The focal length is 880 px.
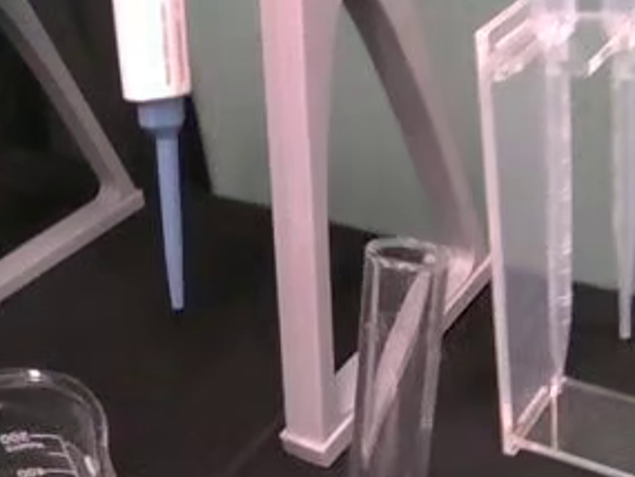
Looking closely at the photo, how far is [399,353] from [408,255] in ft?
0.069

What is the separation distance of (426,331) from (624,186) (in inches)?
6.20

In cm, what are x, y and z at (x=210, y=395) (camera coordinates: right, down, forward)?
(-5.8, 8.4, 46.7)

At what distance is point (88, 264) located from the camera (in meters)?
0.594

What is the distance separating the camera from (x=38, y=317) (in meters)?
0.547

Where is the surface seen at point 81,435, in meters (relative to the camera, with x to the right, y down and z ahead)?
(-0.080, 0.067, 0.292)

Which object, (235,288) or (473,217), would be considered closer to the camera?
(473,217)

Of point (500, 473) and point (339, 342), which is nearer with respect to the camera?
point (500, 473)

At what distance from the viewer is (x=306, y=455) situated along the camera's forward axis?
1.348 ft

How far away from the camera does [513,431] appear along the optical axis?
0.385m

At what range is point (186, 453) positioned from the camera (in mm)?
433

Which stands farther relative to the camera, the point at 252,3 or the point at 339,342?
the point at 252,3

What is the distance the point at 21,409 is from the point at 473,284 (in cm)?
26.7

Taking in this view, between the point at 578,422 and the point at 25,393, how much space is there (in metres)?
0.234

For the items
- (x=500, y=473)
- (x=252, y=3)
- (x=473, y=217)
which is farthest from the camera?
(x=252, y=3)

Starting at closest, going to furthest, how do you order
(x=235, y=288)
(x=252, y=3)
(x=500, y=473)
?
(x=500, y=473) < (x=235, y=288) < (x=252, y=3)

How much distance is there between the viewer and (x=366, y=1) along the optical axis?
0.364 meters

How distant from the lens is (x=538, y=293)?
1.174 ft

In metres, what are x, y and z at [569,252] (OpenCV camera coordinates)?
(0.095, 0.006, 0.343)

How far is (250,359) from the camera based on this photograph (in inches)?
19.19

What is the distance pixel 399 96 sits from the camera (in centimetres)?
41.4

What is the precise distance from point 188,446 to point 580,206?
510mm

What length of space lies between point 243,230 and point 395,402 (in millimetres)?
421
